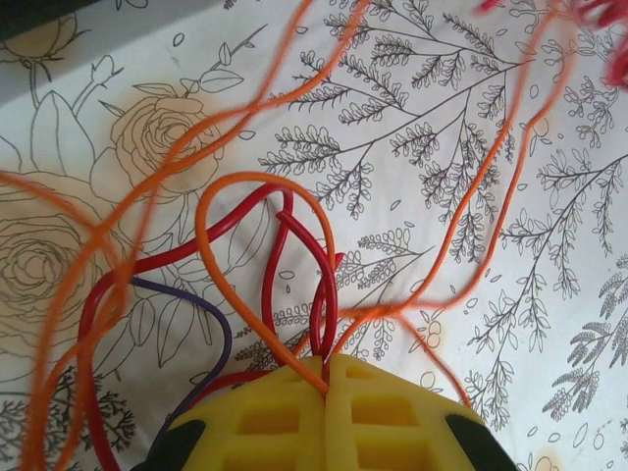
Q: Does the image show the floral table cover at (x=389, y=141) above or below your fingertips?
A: above
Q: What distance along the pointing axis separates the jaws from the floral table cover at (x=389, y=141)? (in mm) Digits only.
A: 55
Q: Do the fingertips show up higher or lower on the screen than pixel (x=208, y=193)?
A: lower
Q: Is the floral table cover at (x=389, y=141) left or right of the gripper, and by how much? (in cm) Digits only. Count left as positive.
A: -2.1
